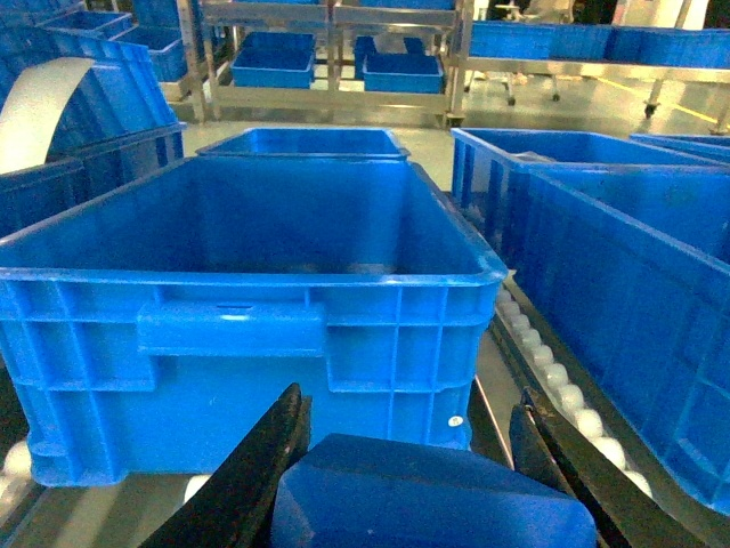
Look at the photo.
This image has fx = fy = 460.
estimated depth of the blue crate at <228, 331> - 25.4cm
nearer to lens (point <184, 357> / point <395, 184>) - point <184, 357>
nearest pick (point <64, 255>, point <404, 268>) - point <64, 255>
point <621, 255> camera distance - 40.5cm
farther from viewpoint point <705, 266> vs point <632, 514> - point <705, 266>
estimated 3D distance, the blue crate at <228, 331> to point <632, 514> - 22.2cm
